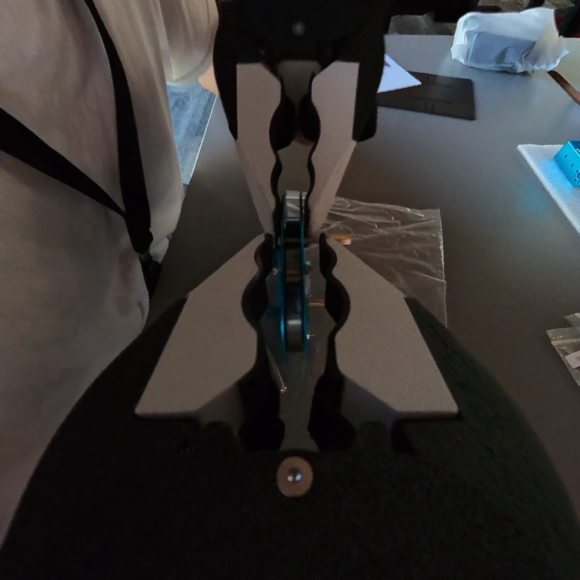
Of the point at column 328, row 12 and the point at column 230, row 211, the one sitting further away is the point at column 230, row 211.
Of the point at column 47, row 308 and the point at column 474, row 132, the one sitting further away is the point at column 474, row 132.
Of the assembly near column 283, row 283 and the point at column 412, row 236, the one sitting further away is the point at column 412, row 236.
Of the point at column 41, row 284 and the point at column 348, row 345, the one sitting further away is the point at column 41, row 284.
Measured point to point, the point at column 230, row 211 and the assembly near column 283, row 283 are 20.5 cm apart.
